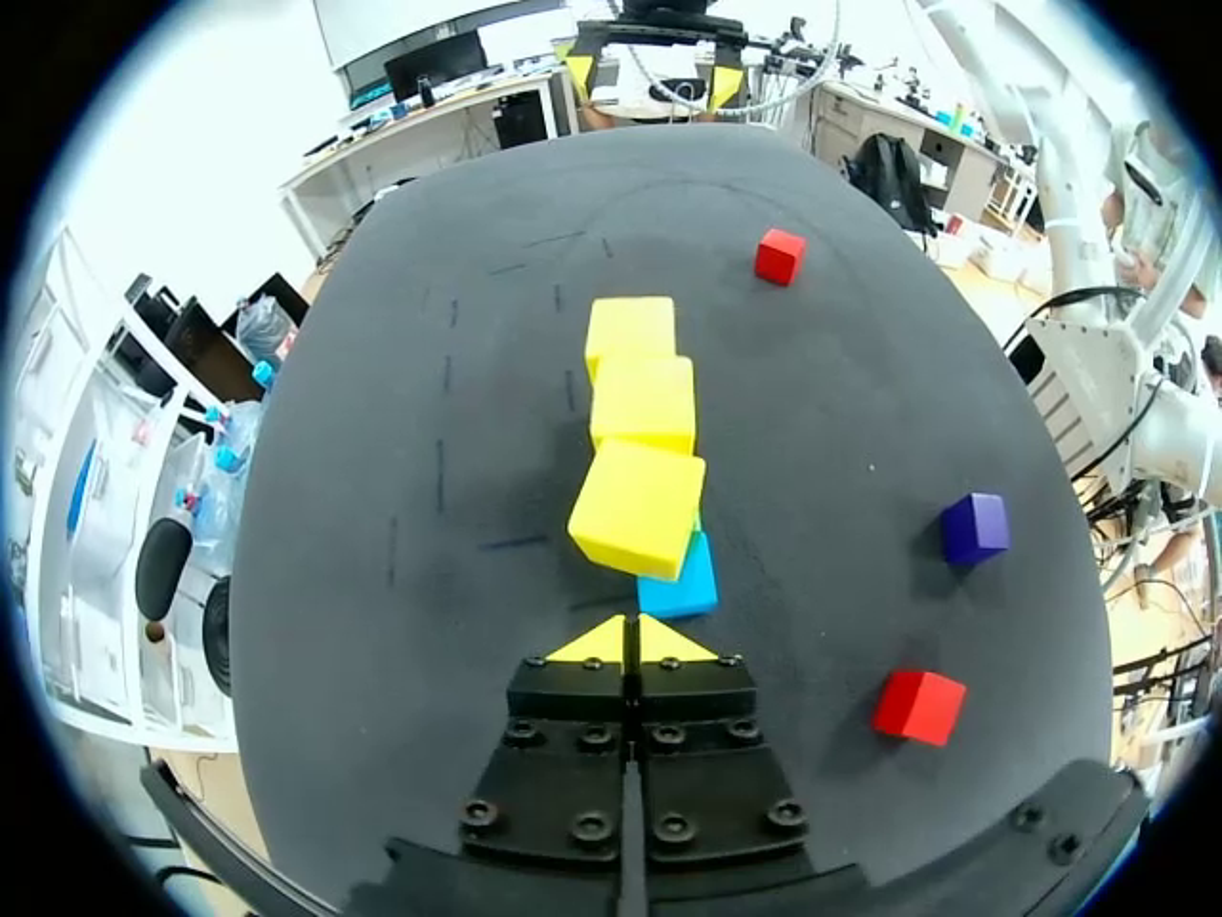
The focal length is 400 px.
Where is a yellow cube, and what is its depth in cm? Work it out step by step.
Pixel: (634, 514)
Opposite edges: (579, 495), (694, 522)
Span in the image = sqrt((694 - 579)^2 + (522 - 495)^2) = 118 px
Actual span ≈ 3.1 cm
Depth = focal length * actual span / span in the image = 400 * 3.1 / 118 = 10.5 cm
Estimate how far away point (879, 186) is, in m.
1.157
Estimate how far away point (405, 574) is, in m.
0.191
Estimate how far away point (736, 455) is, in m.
0.209
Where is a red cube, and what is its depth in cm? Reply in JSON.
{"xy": [919, 707], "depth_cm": 11.6}
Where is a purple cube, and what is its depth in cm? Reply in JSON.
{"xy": [965, 549], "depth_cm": 15.6}
